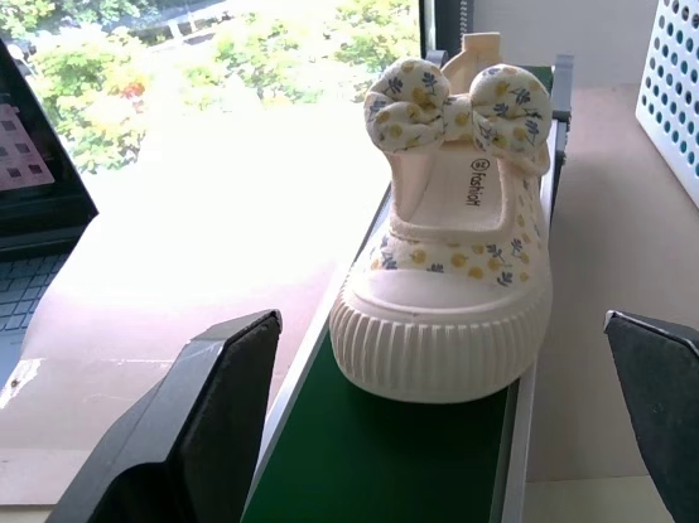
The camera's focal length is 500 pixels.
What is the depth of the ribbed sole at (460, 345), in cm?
15.1
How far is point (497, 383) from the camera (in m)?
0.142
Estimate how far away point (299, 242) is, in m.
0.340
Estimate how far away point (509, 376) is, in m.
0.144
